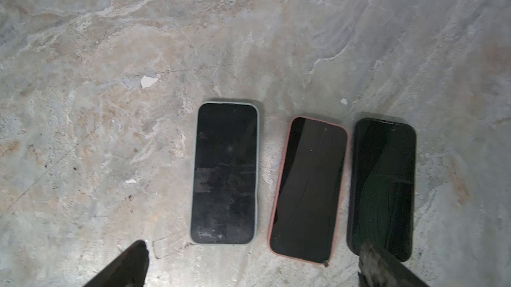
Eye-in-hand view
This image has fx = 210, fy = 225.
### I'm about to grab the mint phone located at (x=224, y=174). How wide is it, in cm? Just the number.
7.2

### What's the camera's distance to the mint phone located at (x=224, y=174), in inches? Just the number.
9.5

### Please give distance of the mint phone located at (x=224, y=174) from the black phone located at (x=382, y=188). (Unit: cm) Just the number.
18.3

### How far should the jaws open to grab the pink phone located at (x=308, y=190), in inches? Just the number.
2.8

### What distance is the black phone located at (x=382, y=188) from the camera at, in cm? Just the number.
24.7

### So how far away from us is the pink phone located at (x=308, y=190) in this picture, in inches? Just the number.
9.5

